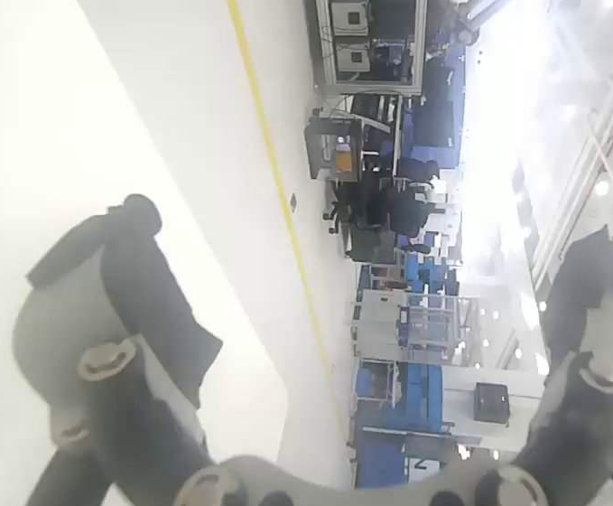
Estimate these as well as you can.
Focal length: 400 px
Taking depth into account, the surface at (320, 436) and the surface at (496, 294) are 4.13 meters apart.
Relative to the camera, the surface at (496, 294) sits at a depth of 6.73 meters.
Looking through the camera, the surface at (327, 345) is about 4.58 meters away.
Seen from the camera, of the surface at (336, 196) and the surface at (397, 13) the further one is the surface at (336, 196).
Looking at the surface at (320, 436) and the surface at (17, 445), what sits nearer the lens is the surface at (17, 445).
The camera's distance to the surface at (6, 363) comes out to 0.31 meters.
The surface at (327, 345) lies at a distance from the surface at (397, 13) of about 3.36 meters.
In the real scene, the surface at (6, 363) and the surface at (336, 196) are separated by 4.02 meters, point to point.
